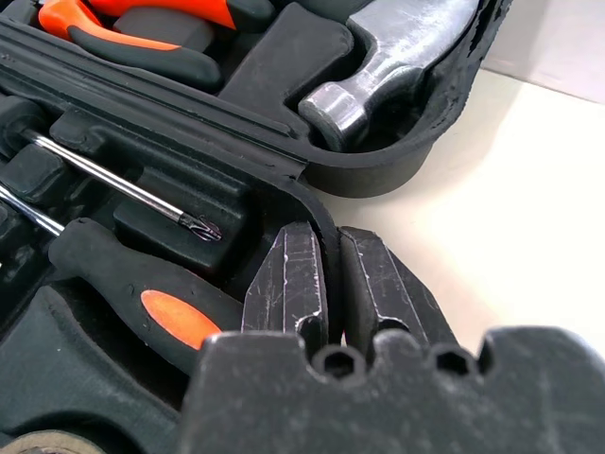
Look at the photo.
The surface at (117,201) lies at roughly 4.8 in from the camera.
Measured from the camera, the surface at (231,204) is 4.2 in away.
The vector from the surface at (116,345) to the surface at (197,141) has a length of 2.4 in.
